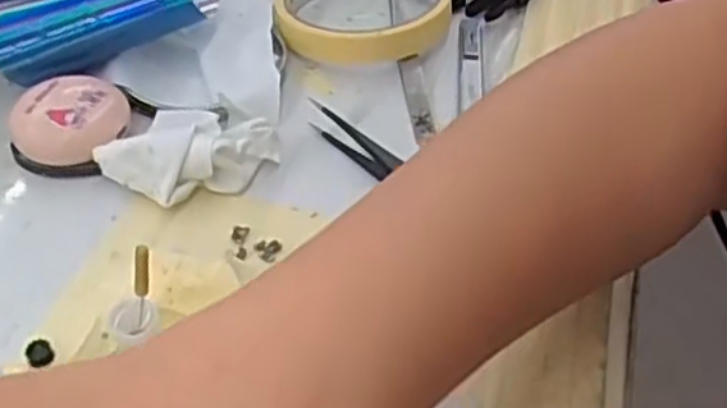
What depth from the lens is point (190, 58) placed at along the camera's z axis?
1.392 feet

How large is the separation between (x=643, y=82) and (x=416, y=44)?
0.528 ft

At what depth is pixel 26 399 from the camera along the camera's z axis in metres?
0.178

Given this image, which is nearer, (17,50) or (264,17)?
(17,50)

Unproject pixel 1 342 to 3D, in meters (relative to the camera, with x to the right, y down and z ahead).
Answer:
(-0.125, 0.048, 0.305)

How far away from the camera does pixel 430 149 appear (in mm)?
253

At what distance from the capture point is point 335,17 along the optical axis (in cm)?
46.5

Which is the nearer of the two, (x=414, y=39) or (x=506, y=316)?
(x=506, y=316)

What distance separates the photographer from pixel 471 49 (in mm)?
422

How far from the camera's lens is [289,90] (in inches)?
15.97

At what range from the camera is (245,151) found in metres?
0.360

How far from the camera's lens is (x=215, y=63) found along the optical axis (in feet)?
1.364

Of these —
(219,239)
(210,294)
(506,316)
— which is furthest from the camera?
(219,239)

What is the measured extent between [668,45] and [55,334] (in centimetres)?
22.7

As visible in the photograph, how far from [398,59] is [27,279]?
196 mm

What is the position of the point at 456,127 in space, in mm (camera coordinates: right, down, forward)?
(27, -23, 259)

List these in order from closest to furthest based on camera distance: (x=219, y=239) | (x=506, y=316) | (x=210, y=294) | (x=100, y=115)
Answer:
(x=506, y=316) → (x=210, y=294) → (x=219, y=239) → (x=100, y=115)

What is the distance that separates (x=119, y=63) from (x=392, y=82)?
0.129 meters

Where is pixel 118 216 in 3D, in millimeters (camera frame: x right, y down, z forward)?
(-98, 5, 349)

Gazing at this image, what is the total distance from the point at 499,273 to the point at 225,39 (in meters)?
0.236

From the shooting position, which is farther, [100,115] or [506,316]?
[100,115]

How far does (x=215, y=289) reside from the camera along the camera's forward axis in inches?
11.09

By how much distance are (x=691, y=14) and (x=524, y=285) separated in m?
0.117
